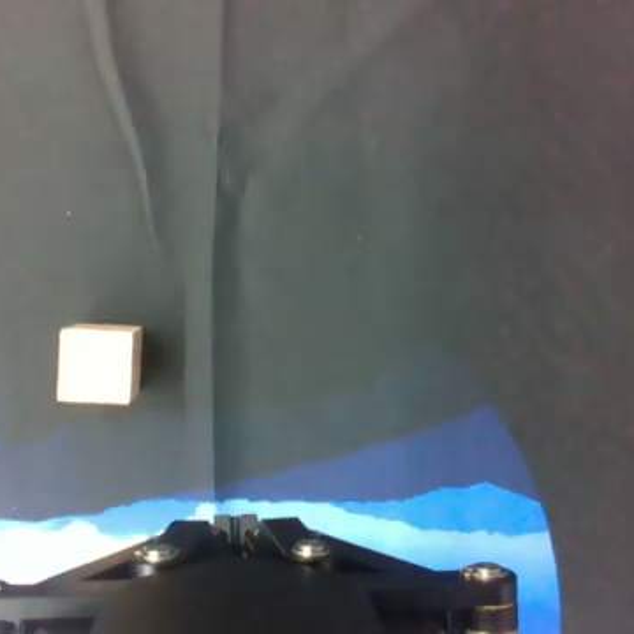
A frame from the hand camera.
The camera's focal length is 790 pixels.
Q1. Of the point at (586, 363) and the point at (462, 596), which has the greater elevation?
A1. It's the point at (462, 596).

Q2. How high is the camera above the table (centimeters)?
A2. It's 35.0 cm up.

